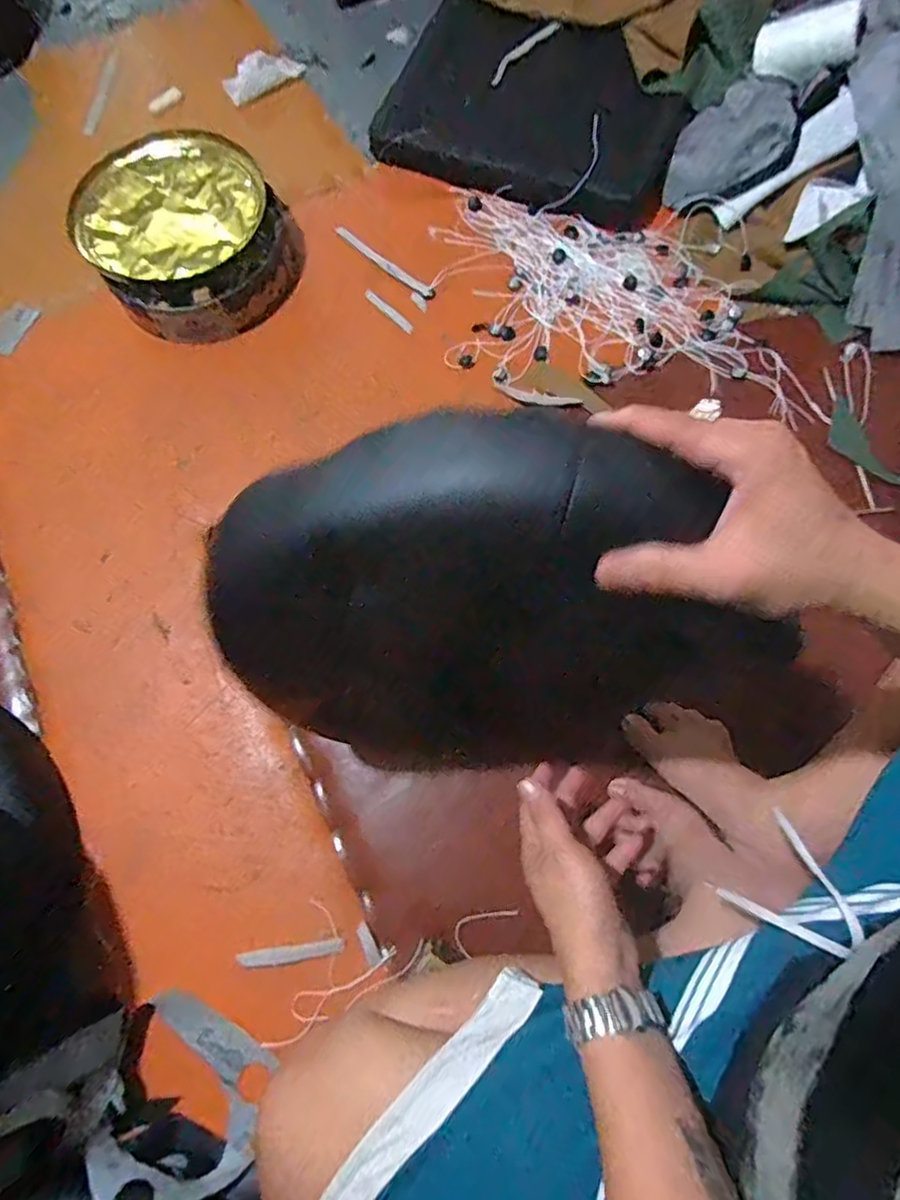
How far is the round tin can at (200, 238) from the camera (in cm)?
84.3
